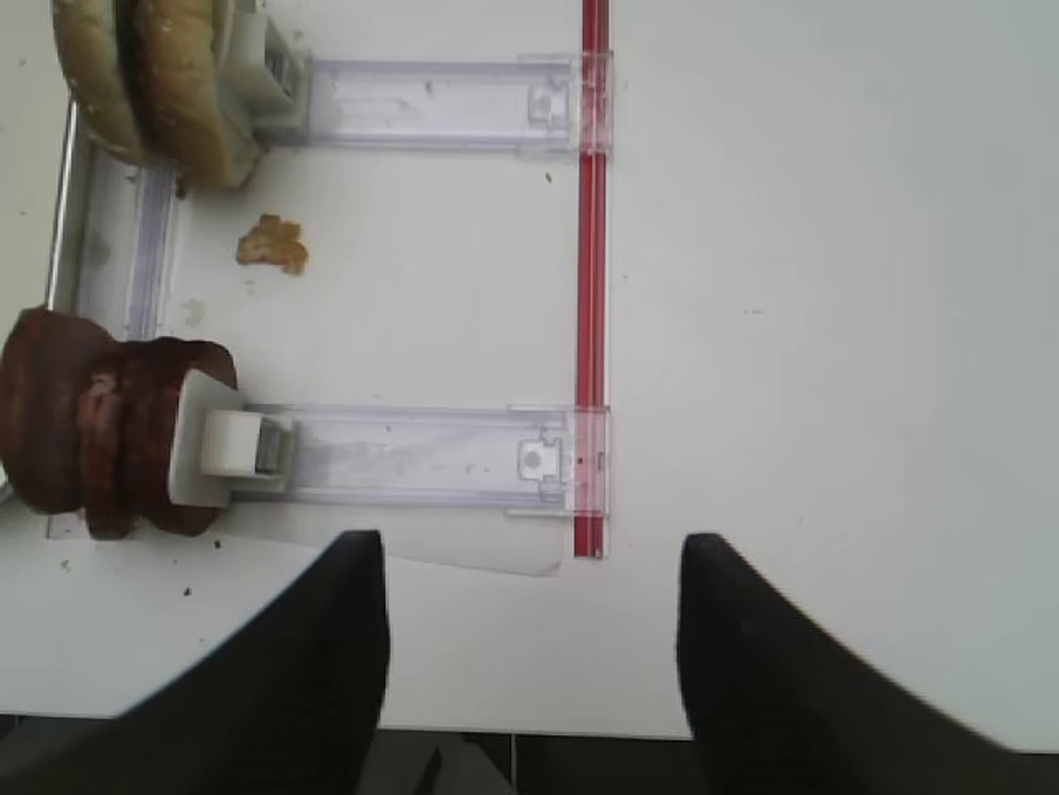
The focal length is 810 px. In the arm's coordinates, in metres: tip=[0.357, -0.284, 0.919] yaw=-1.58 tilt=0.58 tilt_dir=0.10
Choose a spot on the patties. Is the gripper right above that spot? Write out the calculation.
Patties: pixel (98, 421)
Spot straight below the gripper: (559, 561)
Gap right in the image: about -0.129 m
Gap up in the image: about 0.039 m
Image right, in the arm's axes = (cos(yaw), sin(yaw)) = (cos(-1.58), sin(-1.58)) = (-0.009, -1.000)
Image up, in the arm's axes = (-sin(yaw), cos(yaw)) = (1.000, -0.009)
Move = gap right * image right + gap up * image up = -0.129 * (-0.009, -1.000) + 0.039 * (1.000, -0.009) = (0.040, 0.129) m
Goal = tip + move = (0.357, -0.284) + (0.040, 0.129) = (0.397, -0.155) m
Distance to move = sqrt(0.040^2 + 0.129^2) = 0.135 m
Lined up (within 0.02 m)? 0.135 >= 0.02, so no
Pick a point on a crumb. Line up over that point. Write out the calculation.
Crumb: pixel (272, 244)
Spot straight below the gripper: (559, 561)
Gap right in the image: about -0.107 m
Gap up in the image: about 0.114 m
Image right, in the arm's axes = (cos(yaw), sin(yaw)) = (cos(-1.58), sin(-1.58)) = (-0.009, -1.000)
Image up, in the arm's axes = (-sin(yaw), cos(yaw)) = (1.000, -0.009)
Move = gap right * image right + gap up * image up = -0.107 * (-0.009, -1.000) + 0.114 * (1.000, -0.009) = (0.115, 0.106) m
Goal = tip + move = (0.357, -0.284) + (0.115, 0.106) = (0.472, -0.178) m
Distance to move = sqrt(0.115^2 + 0.106^2) = 0.156 m
Already lined up (within 0.02 m)? 0.156 >= 0.02, so no
